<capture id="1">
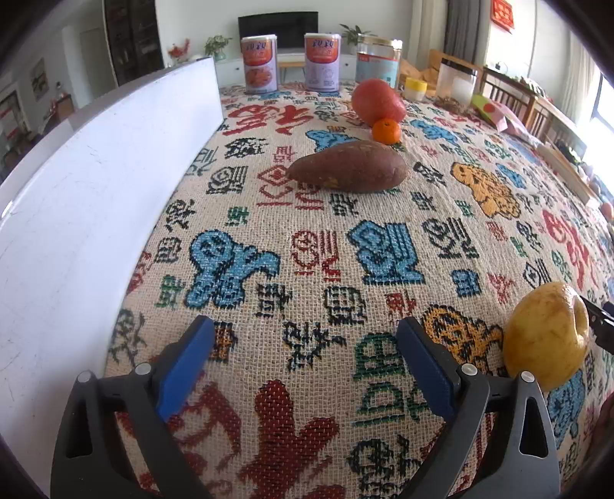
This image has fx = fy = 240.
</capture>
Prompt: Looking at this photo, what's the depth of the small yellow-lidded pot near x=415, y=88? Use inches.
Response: 13.8 in

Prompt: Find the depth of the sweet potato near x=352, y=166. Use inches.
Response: 6.1 in

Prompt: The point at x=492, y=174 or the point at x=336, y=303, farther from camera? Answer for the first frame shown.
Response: The point at x=492, y=174

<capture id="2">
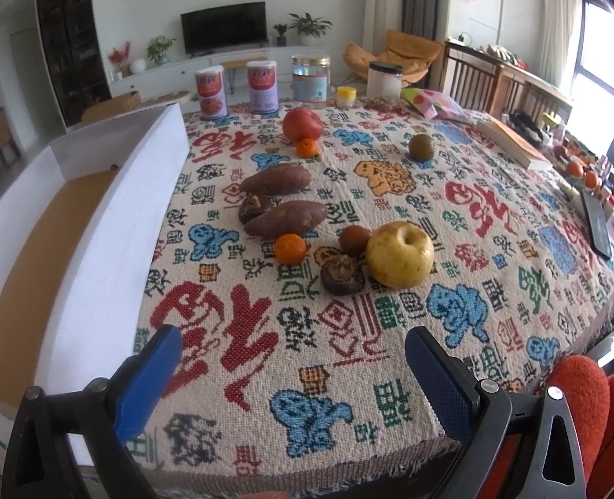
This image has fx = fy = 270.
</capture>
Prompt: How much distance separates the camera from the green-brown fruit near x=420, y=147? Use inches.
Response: 15.7 in

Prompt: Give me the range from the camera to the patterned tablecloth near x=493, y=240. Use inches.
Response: 12.1 in

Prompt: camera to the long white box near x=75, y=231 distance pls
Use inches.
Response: 11.6 in

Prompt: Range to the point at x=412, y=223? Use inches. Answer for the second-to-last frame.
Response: 6.3 in

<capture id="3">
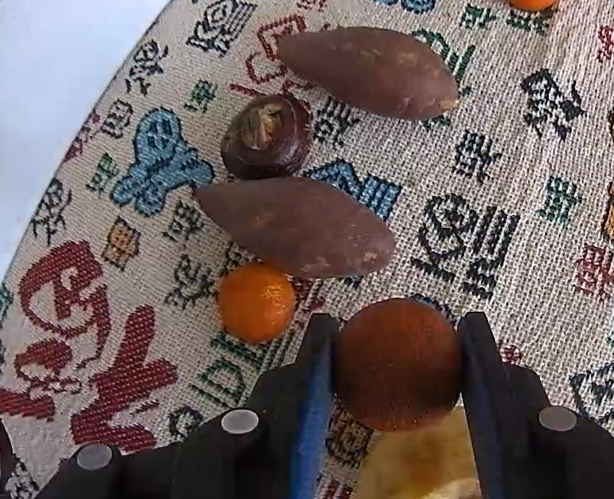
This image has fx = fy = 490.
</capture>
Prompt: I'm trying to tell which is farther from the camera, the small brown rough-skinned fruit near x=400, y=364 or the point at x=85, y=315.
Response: The point at x=85, y=315

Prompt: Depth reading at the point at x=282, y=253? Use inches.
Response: 7.9 in

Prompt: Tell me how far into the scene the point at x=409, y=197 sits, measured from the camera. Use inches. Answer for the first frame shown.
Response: 7.0 in

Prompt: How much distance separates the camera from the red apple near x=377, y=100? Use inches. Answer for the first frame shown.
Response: 8.4 in

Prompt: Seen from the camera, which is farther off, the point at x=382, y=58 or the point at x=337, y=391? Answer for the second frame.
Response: The point at x=382, y=58

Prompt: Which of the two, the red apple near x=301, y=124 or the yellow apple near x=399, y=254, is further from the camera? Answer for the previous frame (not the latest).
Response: The red apple

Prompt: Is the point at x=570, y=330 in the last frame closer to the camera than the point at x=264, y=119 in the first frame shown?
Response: Yes

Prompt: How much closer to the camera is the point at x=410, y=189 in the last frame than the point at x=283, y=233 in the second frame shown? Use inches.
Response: 2.4 in

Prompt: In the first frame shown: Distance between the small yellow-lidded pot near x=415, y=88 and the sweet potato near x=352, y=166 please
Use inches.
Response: 15.1 in

